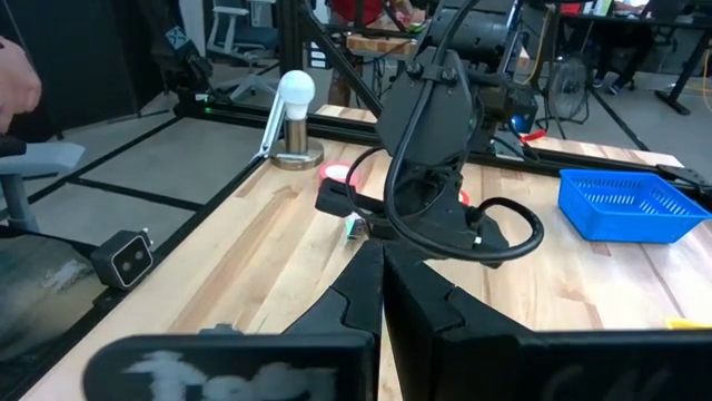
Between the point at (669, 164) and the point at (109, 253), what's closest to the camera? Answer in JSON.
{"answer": "point at (109, 253)"}
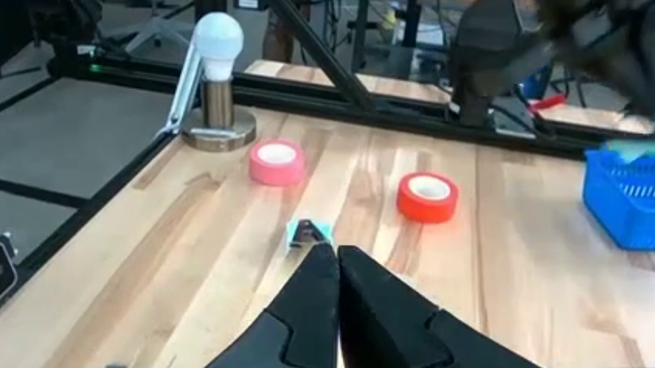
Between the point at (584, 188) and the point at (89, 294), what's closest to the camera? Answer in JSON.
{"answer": "point at (89, 294)"}
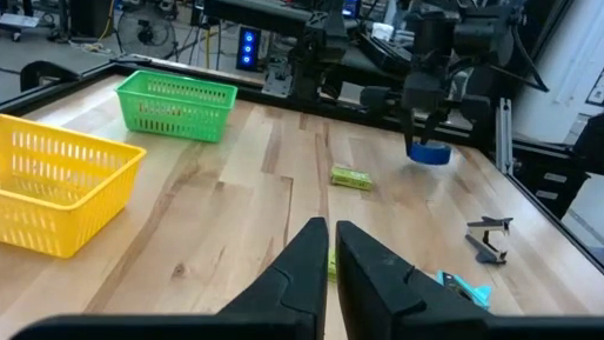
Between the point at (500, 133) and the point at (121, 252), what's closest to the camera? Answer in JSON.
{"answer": "point at (121, 252)"}
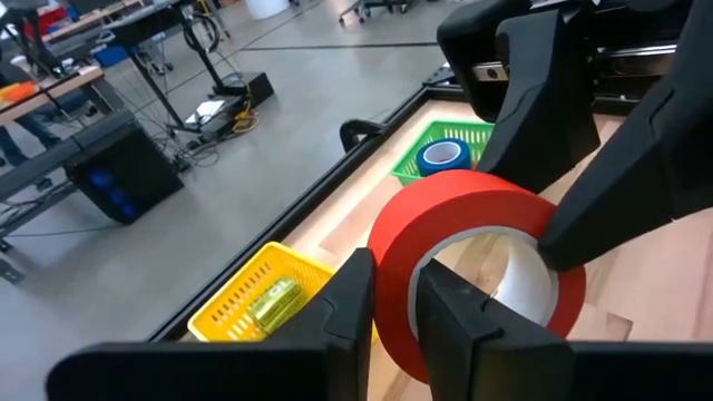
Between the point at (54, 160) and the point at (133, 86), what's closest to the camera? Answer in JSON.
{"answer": "point at (54, 160)"}
